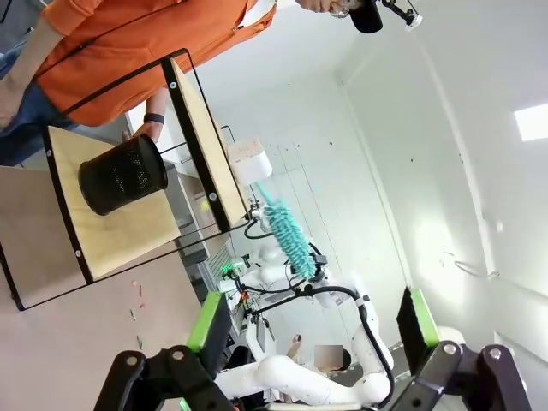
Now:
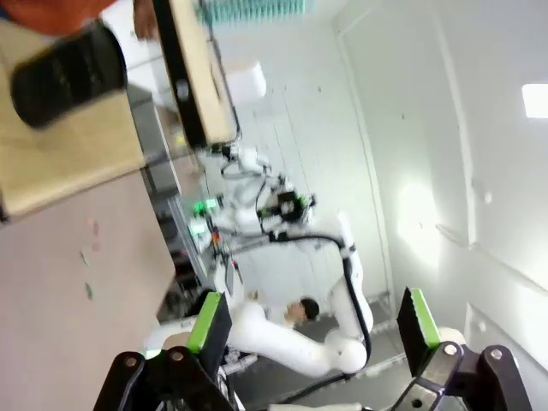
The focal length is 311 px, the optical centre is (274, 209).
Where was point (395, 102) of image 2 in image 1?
[402, 147]
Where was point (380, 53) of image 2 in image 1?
[382, 102]
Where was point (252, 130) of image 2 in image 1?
[270, 189]
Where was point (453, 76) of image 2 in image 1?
[451, 115]
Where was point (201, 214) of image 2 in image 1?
[229, 275]
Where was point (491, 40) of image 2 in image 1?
[480, 74]
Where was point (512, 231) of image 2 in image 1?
[526, 254]
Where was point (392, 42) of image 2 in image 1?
[392, 90]
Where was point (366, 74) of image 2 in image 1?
[372, 123]
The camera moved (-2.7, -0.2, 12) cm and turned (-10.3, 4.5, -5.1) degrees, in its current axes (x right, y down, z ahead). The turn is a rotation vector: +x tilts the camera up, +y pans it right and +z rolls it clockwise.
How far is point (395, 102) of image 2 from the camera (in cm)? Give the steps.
Same point in image 1: (402, 147)
Lens distortion: too large to triangulate
Depth ≈ 250.4 cm
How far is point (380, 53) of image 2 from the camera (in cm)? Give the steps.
Same point in image 1: (382, 102)
Lens distortion: too large to triangulate
Depth ≈ 242.7 cm
